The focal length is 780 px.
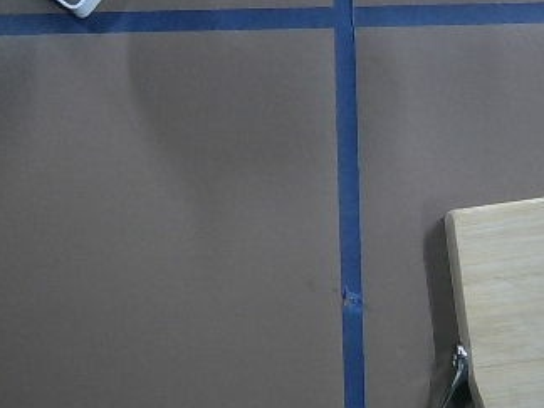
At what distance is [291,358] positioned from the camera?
36.3 cm

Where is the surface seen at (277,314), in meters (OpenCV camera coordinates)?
(0.003, 0.052, 0.365)

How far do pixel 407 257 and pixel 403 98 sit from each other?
0.075 meters

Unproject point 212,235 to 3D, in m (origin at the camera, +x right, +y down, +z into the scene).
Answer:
(-0.028, 0.015, 0.369)

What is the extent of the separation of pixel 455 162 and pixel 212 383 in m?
0.155

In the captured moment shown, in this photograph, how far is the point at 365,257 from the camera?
1.200 feet

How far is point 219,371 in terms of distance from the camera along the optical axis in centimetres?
36.3

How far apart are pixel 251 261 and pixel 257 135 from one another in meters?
0.059

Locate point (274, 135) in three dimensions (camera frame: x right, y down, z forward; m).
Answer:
(0.001, -0.032, 0.372)

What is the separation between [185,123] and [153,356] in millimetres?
110

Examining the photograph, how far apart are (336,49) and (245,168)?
7.1 cm

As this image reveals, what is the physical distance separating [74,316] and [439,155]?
7.36 inches

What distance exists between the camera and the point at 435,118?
1.215 feet

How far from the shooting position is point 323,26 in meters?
0.376

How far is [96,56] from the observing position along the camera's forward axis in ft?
1.238

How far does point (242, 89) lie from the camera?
0.374 meters

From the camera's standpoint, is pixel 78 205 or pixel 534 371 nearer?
pixel 534 371

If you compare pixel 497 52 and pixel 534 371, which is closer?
pixel 534 371

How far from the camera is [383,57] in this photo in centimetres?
37.4

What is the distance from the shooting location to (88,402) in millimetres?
363
